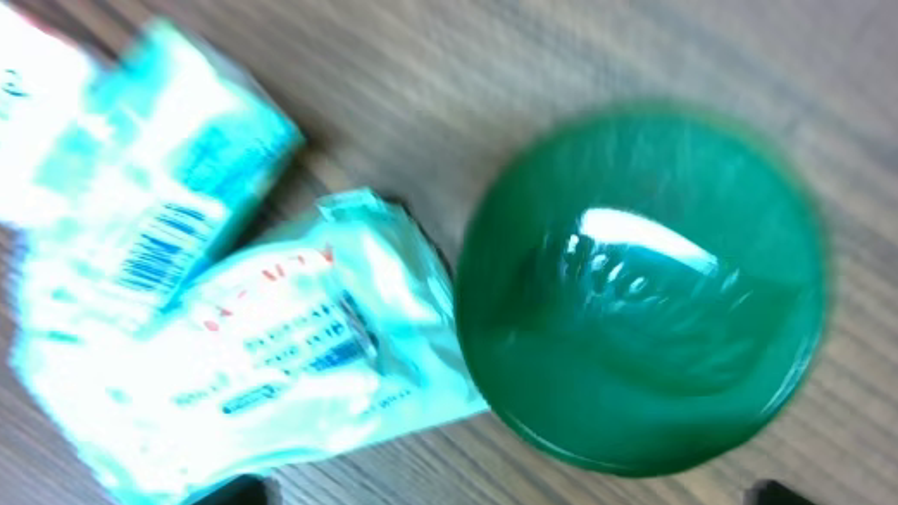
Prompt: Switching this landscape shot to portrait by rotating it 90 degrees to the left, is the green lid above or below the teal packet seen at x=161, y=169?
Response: above

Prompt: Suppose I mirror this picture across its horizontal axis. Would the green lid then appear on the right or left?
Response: right

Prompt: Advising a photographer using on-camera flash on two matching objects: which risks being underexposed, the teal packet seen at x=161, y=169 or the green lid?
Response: the teal packet

